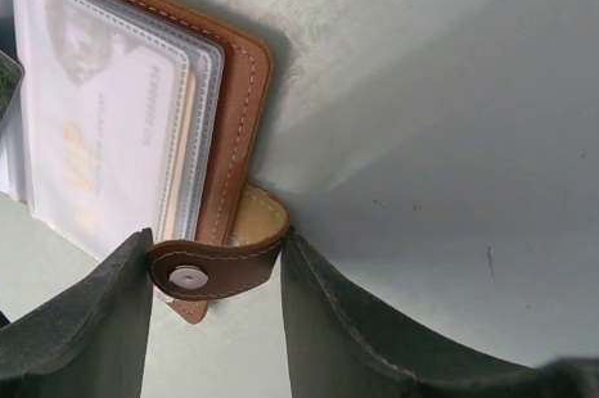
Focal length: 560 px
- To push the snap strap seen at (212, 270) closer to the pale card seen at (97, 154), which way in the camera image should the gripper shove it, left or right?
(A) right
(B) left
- (B) left
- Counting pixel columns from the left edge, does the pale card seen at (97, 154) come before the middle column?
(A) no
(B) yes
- (B) yes
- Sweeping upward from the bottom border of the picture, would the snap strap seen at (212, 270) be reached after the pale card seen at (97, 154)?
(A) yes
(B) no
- (B) no
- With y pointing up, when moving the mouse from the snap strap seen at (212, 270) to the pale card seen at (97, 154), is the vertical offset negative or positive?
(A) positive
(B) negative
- (A) positive
